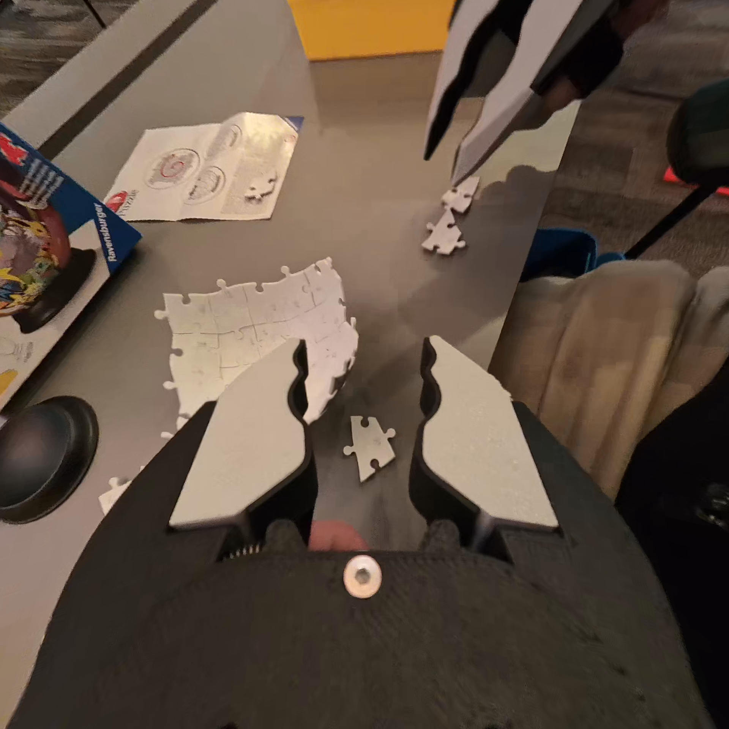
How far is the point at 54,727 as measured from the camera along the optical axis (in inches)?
1.50

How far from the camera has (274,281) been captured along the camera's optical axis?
0.257 meters

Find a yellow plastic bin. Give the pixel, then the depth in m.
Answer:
(366, 27), 0.332 m

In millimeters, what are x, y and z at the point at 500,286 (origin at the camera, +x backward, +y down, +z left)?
(-221, -56, -99)

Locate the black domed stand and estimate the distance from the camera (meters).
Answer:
(39, 457), 0.216 meters

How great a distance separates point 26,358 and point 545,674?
35.5 centimetres

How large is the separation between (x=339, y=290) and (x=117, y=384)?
20.0 centimetres

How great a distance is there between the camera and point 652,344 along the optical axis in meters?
0.181

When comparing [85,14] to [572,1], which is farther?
[85,14]

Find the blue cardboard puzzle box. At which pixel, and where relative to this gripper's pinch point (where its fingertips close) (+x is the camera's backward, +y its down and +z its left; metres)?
(59, 236), offset (-0.099, -0.090, 0.241)

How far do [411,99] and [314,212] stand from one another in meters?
0.170

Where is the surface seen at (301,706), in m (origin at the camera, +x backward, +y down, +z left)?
(-0.037, 0.042, 0.008)

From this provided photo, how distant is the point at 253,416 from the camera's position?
8.5 centimetres

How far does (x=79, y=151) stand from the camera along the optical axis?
1.264ft

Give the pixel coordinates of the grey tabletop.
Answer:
(355,165)

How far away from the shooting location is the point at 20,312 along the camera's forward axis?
0.763 ft

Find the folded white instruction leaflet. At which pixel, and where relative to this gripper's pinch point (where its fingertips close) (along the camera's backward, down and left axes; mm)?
(205, 169), offset (-181, -196, 169)

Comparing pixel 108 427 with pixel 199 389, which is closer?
pixel 199 389

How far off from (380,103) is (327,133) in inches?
2.62

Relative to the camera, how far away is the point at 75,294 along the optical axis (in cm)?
25.6

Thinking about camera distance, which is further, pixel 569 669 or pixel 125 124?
pixel 125 124

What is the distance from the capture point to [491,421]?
83mm
